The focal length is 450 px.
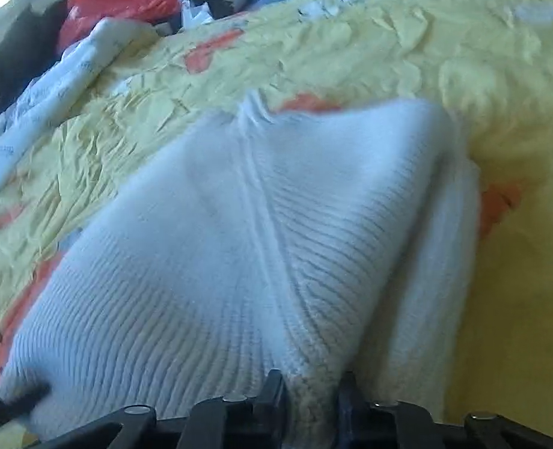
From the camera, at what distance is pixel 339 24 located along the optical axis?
47.5 centimetres

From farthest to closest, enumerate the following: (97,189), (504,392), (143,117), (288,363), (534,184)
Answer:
(143,117) → (97,189) → (534,184) → (504,392) → (288,363)

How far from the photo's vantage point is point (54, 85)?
2.417 feet

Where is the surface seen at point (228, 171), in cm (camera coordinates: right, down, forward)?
(-2.5, -2.7, 22.6)

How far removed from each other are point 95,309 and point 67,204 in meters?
0.357

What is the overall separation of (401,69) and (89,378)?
13.17 inches

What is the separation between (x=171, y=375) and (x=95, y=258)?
0.078 metres

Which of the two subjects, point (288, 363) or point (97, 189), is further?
point (97, 189)

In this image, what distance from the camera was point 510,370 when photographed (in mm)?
157

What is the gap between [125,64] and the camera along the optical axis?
2.501ft

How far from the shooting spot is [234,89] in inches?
18.82

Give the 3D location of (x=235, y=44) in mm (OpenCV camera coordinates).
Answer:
(-60, -253, 590)

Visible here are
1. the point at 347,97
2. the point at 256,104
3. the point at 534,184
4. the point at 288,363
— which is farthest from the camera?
the point at 347,97

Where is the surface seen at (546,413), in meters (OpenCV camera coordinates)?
(0.104, 0.071, 0.138)

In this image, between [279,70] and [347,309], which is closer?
[347,309]

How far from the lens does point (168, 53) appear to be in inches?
28.73

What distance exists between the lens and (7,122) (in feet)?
2.478

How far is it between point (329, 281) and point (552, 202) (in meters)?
0.144

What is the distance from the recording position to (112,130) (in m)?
0.560

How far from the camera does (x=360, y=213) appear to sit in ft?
0.519

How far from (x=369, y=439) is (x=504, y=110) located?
26.2 cm

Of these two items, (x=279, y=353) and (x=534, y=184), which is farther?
(x=534, y=184)

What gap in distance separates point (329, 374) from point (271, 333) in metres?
0.024
